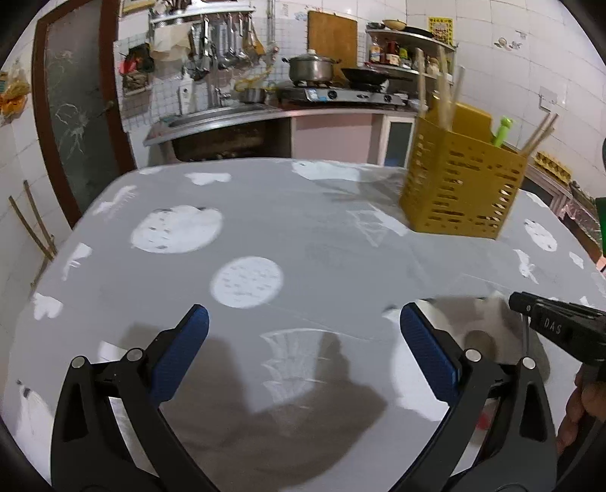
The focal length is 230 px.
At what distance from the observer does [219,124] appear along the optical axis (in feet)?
2.503

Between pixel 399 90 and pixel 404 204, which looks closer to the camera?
pixel 404 204

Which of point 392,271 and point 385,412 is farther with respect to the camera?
point 392,271

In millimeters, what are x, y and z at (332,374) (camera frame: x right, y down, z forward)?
(20, 90, 140)

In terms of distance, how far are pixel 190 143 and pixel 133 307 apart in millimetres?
874

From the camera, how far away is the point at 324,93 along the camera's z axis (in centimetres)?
97.0

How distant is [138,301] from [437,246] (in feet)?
1.044

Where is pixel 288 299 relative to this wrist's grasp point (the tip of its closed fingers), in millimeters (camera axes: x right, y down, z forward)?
(-11, 13, 56)

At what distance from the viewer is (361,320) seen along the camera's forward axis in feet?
0.569

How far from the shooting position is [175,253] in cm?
22.0

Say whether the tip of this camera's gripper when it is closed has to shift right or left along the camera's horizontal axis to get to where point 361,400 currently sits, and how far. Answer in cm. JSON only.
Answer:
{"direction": "right", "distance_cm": 3.9}

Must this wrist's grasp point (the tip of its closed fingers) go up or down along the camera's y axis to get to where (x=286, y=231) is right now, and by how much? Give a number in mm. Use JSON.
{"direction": "up", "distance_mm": 45}

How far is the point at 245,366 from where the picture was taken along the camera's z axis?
0.465 feet

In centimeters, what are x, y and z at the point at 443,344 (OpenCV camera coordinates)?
(5.3, 3.9, 7.1)

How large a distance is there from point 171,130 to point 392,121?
46.69 inches

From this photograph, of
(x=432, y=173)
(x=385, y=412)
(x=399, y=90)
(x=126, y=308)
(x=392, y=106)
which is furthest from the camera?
(x=399, y=90)

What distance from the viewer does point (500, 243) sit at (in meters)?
0.250

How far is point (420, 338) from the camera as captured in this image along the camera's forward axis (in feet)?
0.280

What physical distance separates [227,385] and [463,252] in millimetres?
279

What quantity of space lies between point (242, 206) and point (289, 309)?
0.529 ft

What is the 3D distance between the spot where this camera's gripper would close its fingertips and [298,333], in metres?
0.048

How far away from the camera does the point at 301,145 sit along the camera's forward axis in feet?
3.453

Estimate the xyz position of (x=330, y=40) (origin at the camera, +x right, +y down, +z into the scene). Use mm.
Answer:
(194, -1412, 1188)

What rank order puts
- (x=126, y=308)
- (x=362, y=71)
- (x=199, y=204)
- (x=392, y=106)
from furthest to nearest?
(x=392, y=106), (x=362, y=71), (x=199, y=204), (x=126, y=308)

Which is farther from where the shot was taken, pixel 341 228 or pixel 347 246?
pixel 341 228

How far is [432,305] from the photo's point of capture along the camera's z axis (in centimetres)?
18.2

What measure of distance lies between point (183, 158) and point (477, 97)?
204.6 cm
